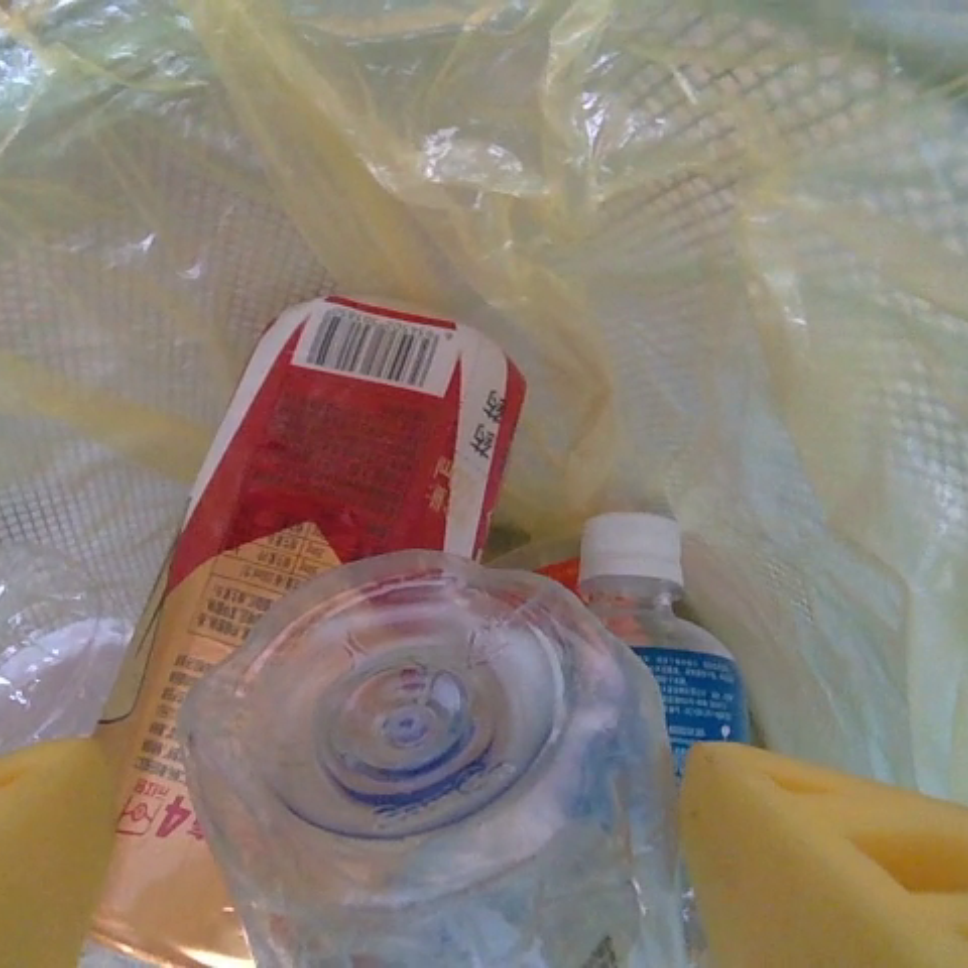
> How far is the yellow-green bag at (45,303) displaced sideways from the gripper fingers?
Roughly 7.0 centimeters to the left.
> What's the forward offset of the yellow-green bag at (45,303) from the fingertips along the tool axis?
Still 9.2 centimeters.
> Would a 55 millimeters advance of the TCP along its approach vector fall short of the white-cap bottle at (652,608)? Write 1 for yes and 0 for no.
1
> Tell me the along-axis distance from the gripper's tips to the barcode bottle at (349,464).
7.8 centimeters from the fingertips.
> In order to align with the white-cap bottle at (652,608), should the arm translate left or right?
Right, no doubt.
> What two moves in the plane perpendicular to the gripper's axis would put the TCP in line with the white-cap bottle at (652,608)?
You'd move 7.8 centimeters to the right and 6.5 centimeters down.
